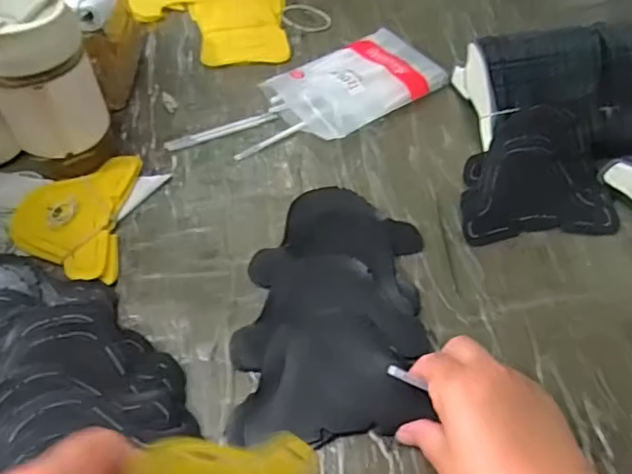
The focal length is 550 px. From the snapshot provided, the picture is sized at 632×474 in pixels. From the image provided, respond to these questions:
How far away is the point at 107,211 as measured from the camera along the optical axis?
0.47 meters

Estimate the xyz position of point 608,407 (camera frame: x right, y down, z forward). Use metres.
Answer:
(0.202, 0.118, 0.383)

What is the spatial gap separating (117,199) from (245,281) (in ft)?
0.46

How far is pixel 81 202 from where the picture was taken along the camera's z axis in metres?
0.48

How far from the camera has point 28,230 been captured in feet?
1.52

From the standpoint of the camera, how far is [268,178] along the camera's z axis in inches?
20.10

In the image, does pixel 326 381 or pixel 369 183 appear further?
pixel 369 183

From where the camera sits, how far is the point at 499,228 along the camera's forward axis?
1.554 ft

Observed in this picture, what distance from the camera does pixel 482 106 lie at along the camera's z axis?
0.52 m

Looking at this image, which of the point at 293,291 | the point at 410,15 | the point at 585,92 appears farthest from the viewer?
the point at 410,15

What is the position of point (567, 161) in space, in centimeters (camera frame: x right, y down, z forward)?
(22.3, -6.7, 49.1)

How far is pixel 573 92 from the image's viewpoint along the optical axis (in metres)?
0.48

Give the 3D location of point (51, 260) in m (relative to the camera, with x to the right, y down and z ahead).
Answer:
(-0.215, 0.019, 0.449)

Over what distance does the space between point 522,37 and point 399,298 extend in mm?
256

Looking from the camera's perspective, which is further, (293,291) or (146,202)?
(146,202)

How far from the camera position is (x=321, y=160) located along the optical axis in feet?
1.72

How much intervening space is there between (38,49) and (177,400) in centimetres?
27.6

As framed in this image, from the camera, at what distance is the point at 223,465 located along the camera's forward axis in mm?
301

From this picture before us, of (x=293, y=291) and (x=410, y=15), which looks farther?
(x=410, y=15)

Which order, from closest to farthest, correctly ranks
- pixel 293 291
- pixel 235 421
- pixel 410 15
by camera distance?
pixel 235 421
pixel 293 291
pixel 410 15

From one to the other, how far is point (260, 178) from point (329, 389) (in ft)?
0.69

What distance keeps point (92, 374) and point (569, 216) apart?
15.75 inches

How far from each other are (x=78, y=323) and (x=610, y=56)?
484 millimetres
